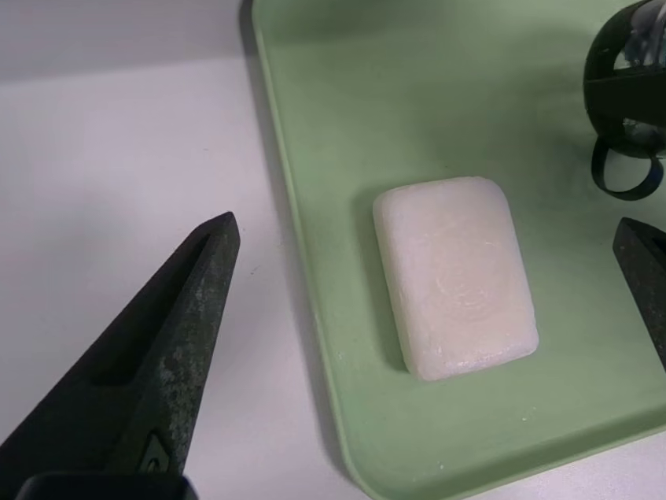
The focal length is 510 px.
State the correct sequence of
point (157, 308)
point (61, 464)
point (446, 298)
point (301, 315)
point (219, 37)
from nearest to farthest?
point (61, 464) < point (157, 308) < point (446, 298) < point (301, 315) < point (219, 37)

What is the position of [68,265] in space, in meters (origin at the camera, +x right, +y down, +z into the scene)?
(-0.114, 0.007, 0.232)

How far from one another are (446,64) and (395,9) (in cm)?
4.0

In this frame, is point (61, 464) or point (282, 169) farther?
point (282, 169)

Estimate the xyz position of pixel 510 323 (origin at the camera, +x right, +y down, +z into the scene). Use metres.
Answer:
(0.078, 0.032, 0.216)

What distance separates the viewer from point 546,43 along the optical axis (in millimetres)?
274

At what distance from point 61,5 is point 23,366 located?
0.167 metres

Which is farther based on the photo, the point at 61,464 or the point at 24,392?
the point at 24,392

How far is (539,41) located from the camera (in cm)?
27.4

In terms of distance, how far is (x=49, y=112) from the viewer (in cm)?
24.3

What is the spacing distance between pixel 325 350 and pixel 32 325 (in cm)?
12.4

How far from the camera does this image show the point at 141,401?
0.249ft

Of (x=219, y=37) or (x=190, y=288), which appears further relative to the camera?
(x=219, y=37)

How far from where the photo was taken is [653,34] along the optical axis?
0.200 m

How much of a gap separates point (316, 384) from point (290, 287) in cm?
4.6

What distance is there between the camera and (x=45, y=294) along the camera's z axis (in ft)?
0.752

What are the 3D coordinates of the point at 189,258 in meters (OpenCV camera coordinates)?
(-0.029, 0.002, 0.108)

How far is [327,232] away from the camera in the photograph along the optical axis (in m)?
0.243

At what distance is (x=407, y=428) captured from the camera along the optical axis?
23.0 cm

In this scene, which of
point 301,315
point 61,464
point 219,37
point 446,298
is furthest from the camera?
point 219,37

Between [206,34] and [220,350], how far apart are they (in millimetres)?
154

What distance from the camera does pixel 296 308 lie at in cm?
23.7

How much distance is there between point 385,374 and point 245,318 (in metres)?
0.069
